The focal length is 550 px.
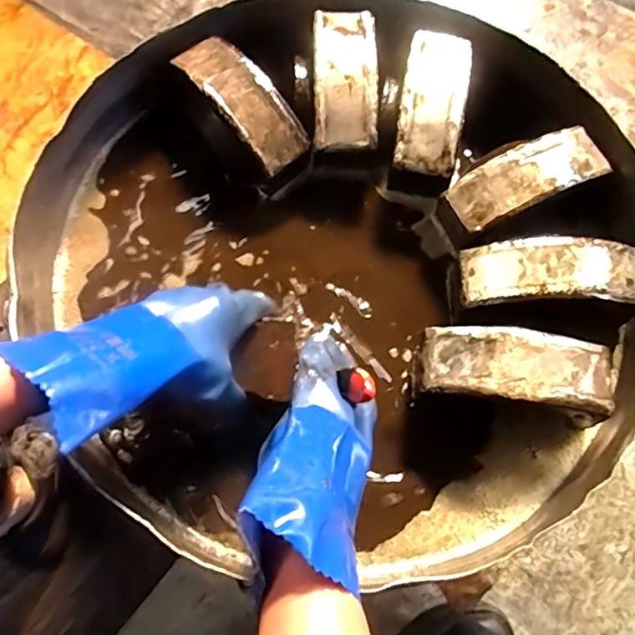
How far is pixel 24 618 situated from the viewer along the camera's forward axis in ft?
2.34

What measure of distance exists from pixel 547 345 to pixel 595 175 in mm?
173

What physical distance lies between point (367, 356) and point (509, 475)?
0.16 meters

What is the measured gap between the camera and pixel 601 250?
1.584ft

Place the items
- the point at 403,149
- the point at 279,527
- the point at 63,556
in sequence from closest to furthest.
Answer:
1. the point at 279,527
2. the point at 403,149
3. the point at 63,556

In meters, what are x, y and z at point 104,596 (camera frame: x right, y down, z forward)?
(-0.275, 0.360, 0.714)

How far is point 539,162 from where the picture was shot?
1.652ft

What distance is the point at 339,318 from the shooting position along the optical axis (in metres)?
0.53

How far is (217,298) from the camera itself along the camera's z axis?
0.44 m

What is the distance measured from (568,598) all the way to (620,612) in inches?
2.57

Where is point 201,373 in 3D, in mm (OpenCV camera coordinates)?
(-85, 41, 406)

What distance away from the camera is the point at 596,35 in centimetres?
103.9

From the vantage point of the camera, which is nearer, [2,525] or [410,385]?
[410,385]

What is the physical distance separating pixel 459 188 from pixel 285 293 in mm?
191

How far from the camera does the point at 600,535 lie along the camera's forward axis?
2.394ft

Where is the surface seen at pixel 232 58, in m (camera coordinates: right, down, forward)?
(-0.081, -0.248, 0.531)

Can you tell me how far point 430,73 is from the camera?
538 millimetres

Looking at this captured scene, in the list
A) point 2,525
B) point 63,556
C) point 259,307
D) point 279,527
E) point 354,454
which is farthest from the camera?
point 63,556

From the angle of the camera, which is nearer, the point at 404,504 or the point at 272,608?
the point at 272,608

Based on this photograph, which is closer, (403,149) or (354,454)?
(354,454)

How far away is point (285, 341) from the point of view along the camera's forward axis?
47.6 cm

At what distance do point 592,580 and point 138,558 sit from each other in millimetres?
589

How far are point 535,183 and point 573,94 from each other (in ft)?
0.37
